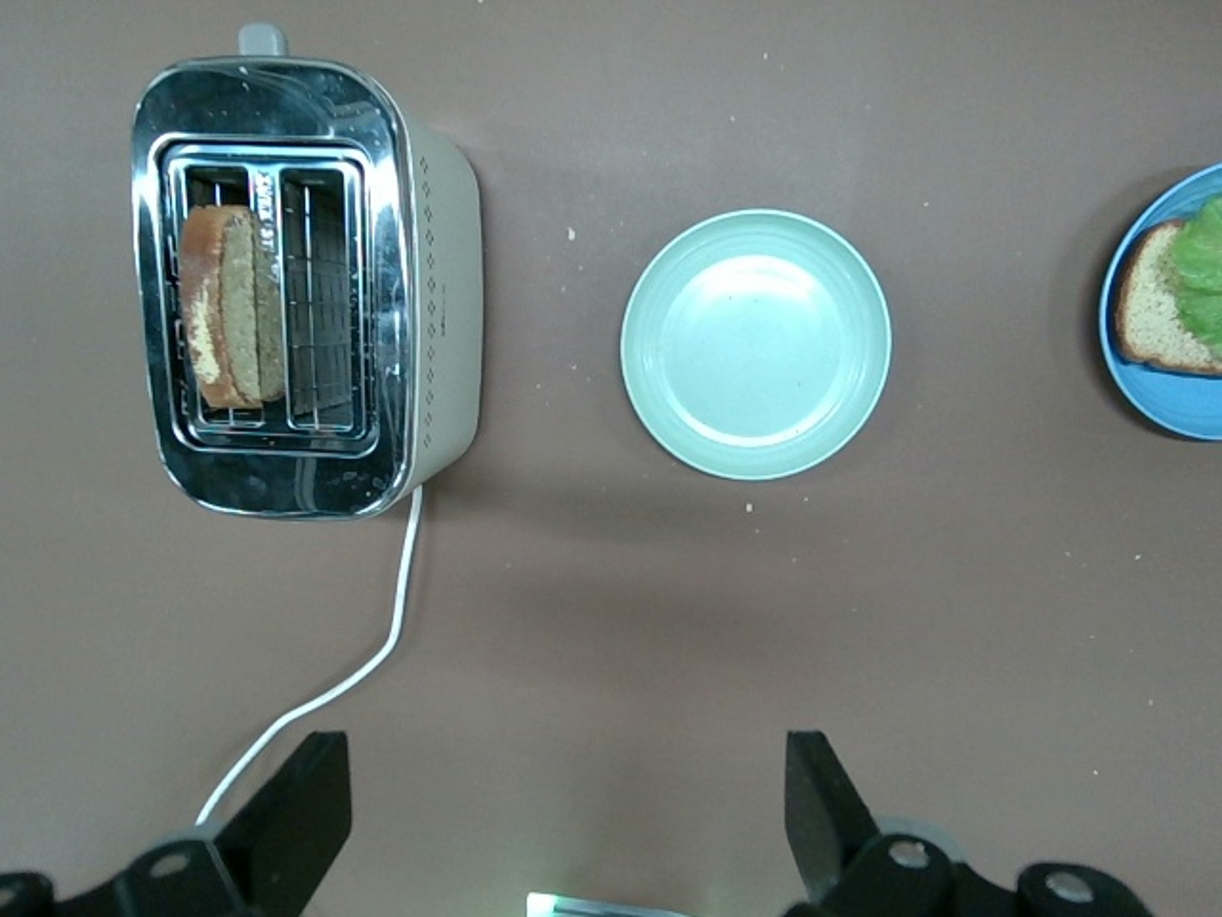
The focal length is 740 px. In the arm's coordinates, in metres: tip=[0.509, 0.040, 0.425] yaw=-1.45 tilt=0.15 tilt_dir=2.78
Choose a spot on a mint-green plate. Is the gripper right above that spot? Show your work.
Mint-green plate: pixel (757, 325)
Going straight down, the gripper lands at: (642, 423)
Error right in the picture ≈ 0.088 m
Error up in the picture ≈ 0.075 m
Picture right, in the arm's axes = (cos(yaw), sin(yaw)) = (cos(-1.45), sin(-1.45)) = (0.121, -0.993)
Picture up, in the arm's axes = (-sin(yaw), cos(yaw)) = (0.993, 0.121)
Move = error right × picture right + error up × picture up = 0.088 × (0.121, -0.993) + 0.075 × (0.993, 0.121) = (0.085, -0.078) m
Target = tip + move = (0.509, 0.040) + (0.085, -0.078) = (0.594, -0.038) m
Distance to move = √(0.085² + (-0.078)²) = 0.115 m
Lined up (within 0.02 m)? 0.115 ≥ 0.02, so no
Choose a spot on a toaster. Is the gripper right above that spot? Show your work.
Toaster: pixel (363, 199)
Going straight down, the gripper lands at: (642, 423)
Error right in the picture ≈ -0.138 m
Error up in the picture ≈ 0.151 m
Picture right, in the arm's axes = (cos(yaw), sin(yaw)) = (cos(-1.45), sin(-1.45)) = (0.121, -0.993)
Picture up, in the arm's axes = (-sin(yaw), cos(yaw)) = (0.993, 0.121)
Move = error right × picture right + error up × picture up = -0.138 × (0.121, -0.993) + 0.151 × (0.993, 0.121) = (0.133, 0.155) m
Target = tip + move = (0.509, 0.040) + (0.133, 0.155) = (0.642, 0.195) m
Distance to move = √(0.133² + 0.155²) = 0.204 m
Lined up (within 0.02 m)? 0.204 ≥ 0.02, so no
